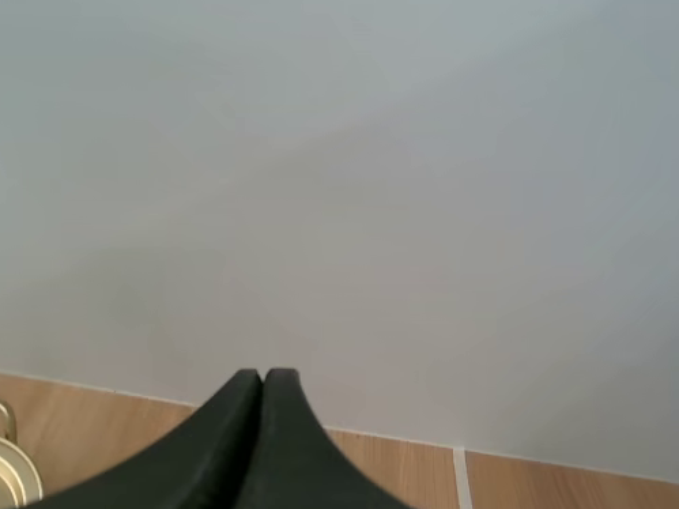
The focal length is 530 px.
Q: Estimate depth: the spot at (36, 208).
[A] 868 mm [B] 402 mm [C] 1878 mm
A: [B]
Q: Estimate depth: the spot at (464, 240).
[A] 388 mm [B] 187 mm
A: [A]
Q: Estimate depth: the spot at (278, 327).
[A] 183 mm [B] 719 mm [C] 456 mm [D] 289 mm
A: [C]
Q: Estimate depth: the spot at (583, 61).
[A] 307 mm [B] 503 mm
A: [A]
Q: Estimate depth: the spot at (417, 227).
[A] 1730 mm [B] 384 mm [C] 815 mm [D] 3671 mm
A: [B]
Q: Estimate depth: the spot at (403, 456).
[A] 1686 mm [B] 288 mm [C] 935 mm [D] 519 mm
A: [D]
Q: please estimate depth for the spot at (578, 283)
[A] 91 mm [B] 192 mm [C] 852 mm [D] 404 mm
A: [D]
